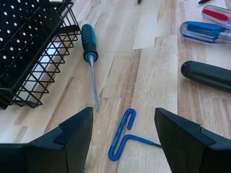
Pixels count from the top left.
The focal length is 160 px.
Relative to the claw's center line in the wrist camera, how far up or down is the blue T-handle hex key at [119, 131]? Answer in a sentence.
Jog 8.3 centimeters down.

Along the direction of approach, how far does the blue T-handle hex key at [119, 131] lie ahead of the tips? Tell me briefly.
Approximately 9.6 centimeters.

